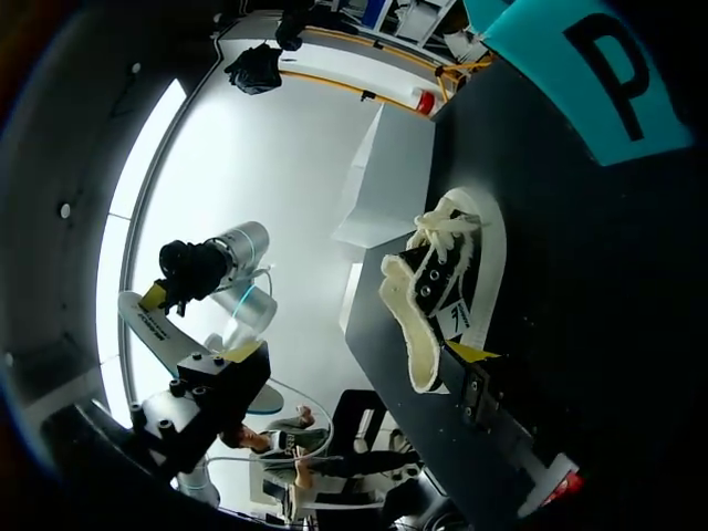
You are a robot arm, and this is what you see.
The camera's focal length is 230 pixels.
Q: Estimate the true distance between the shoe near (x=454, y=294) and pixel (x=200, y=118). In metres, please.
A: 2.298 m
Q: what is distance of the shoe near (x=454, y=294) to the camera
In metres, please.
A: 0.217 m
Q: Report the point-to-point distance between pixel (x=391, y=302) and pixel (x=444, y=308). In metres, please.
A: 0.077 m
Q: distance camera pixel (x=510, y=99)
In metres, please.
A: 0.221 m
Q: Checking: how far is pixel (x=329, y=87) from pixel (x=399, y=211)? In metres, please.
A: 1.810 m
